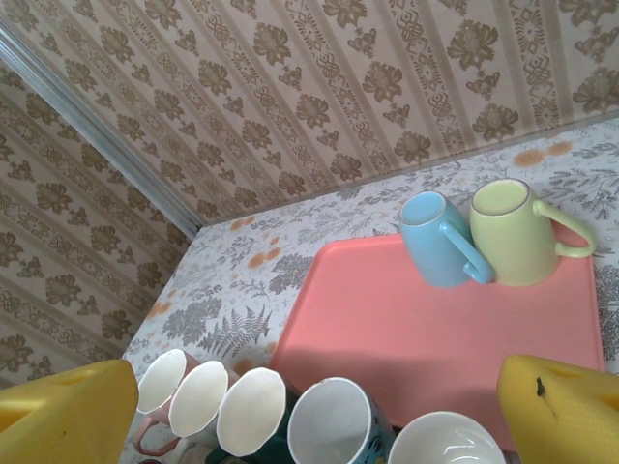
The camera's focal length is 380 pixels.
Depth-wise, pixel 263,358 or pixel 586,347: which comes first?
pixel 586,347
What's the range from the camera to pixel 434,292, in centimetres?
approximately 47.7 centimeters
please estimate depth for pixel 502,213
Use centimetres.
approximately 37.2 centimeters
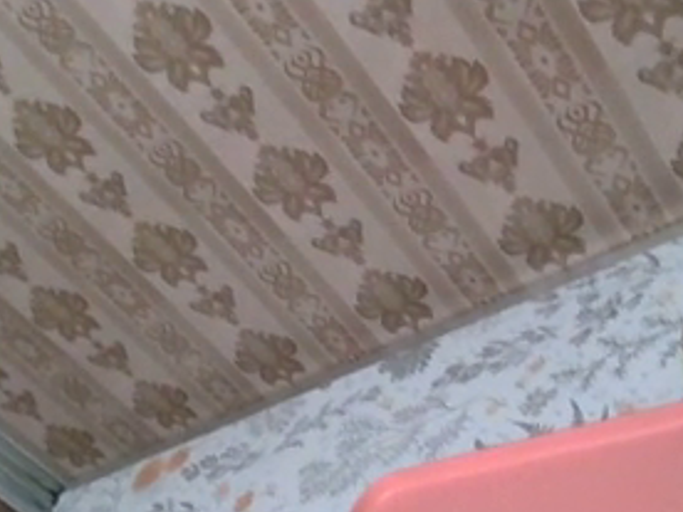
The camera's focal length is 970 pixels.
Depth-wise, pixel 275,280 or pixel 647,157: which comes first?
pixel 647,157
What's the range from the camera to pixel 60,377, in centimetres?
approximately 95.2 centimeters
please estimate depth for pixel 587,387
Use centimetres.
approximately 62.2 centimeters
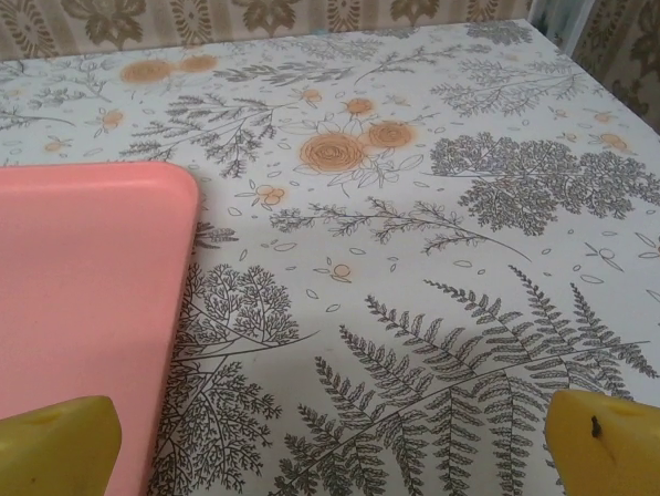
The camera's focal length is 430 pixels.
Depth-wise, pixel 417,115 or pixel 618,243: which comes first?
pixel 618,243
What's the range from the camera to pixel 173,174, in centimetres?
approximately 23.7 centimeters
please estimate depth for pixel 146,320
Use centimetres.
approximately 18.6 centimeters
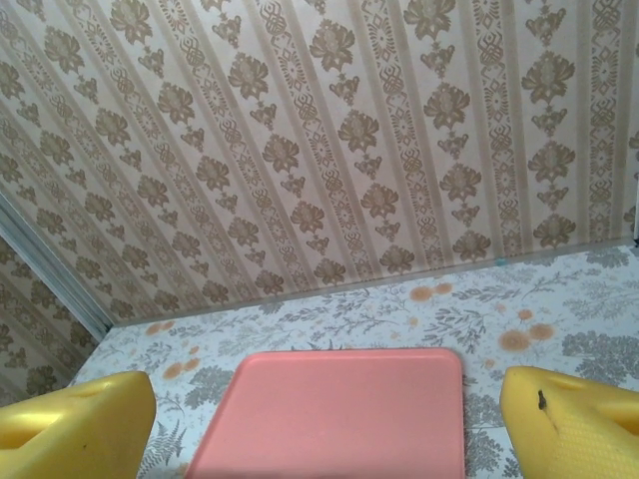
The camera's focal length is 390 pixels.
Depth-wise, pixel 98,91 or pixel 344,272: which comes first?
pixel 98,91
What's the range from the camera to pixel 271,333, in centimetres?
approximately 75.2 centimeters
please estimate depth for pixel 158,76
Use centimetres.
approximately 63.5 centimeters
